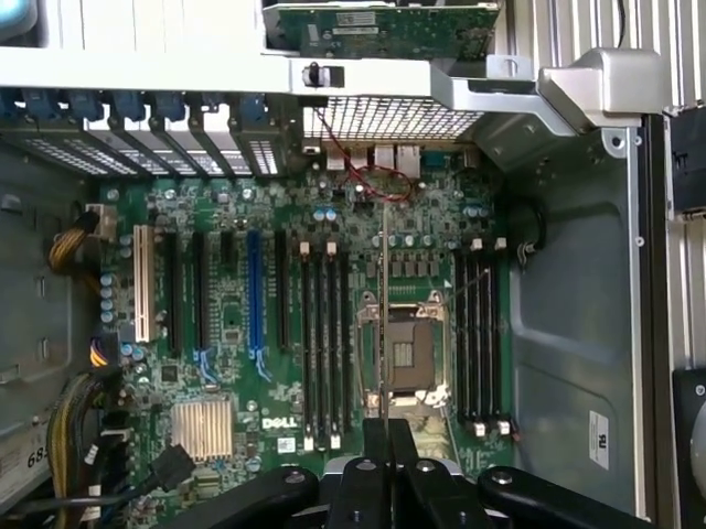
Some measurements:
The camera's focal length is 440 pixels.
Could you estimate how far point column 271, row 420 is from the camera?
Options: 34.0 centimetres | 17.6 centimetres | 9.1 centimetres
34.0 centimetres
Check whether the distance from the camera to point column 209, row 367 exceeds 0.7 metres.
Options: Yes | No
No
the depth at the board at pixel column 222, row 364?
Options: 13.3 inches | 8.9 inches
13.3 inches
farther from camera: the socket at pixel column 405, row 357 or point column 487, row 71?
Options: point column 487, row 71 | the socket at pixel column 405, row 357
the socket at pixel column 405, row 357
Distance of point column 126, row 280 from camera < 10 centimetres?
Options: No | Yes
No
